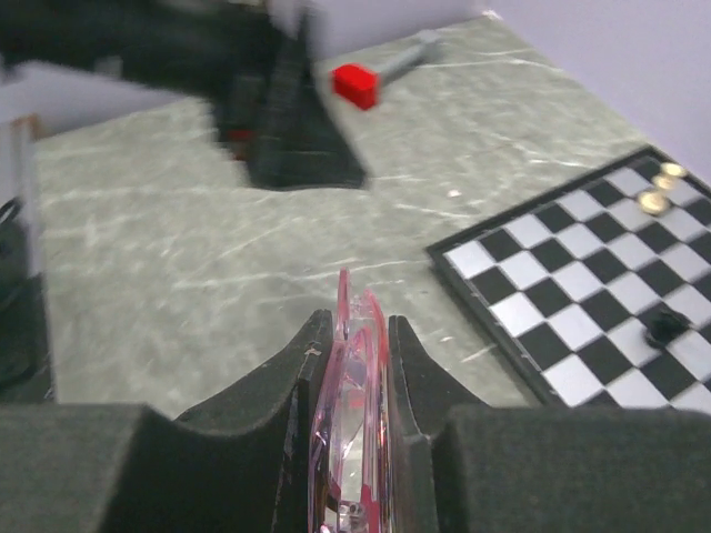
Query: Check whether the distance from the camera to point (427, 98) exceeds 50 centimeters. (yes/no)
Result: yes
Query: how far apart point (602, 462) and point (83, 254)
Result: approx. 58 centimeters
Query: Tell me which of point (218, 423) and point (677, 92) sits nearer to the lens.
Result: point (218, 423)
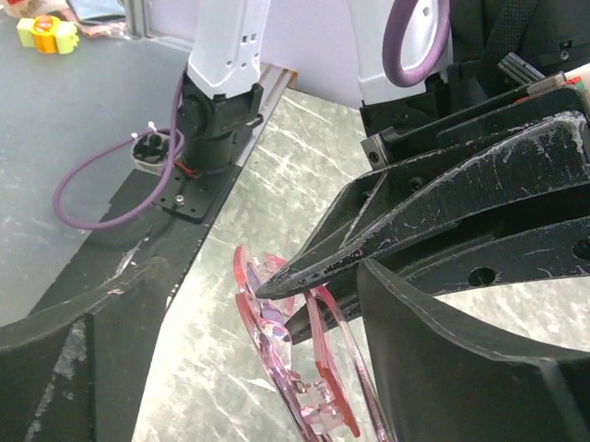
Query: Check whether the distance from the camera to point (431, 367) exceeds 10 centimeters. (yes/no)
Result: no
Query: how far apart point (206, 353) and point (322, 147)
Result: approx. 36 centimeters
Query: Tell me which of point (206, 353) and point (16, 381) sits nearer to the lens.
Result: point (16, 381)
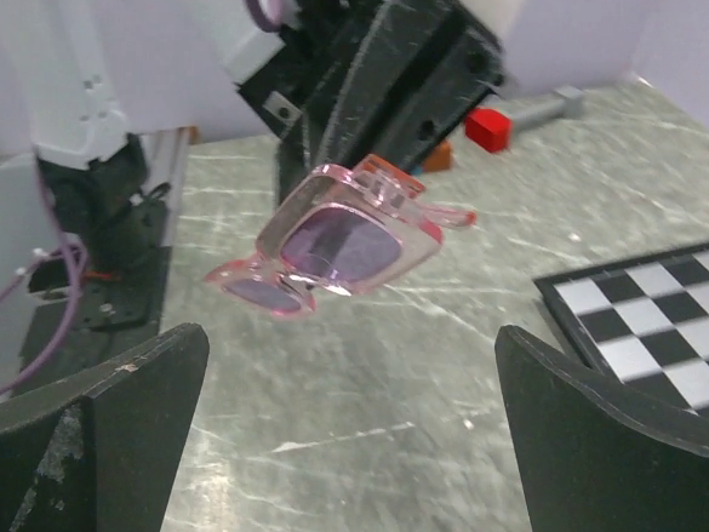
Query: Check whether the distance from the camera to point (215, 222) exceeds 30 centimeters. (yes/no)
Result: yes
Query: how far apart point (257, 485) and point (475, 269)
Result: approx. 29 centimeters
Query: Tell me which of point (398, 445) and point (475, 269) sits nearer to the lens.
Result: point (398, 445)
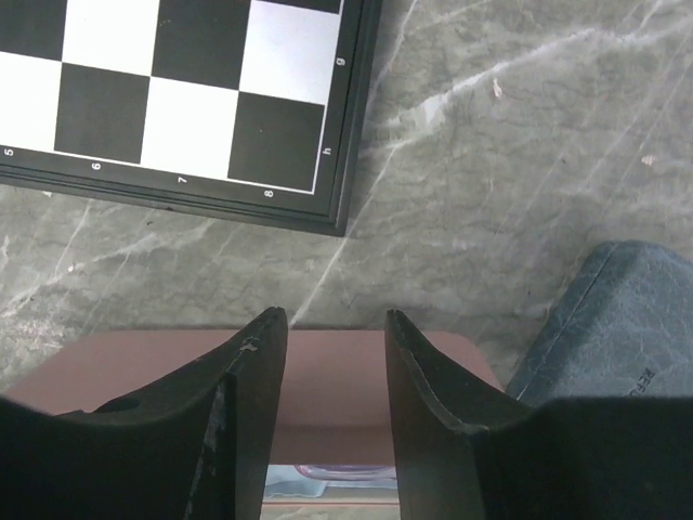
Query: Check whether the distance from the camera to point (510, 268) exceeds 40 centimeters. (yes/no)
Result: no
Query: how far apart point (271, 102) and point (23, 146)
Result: approx. 10 centimeters
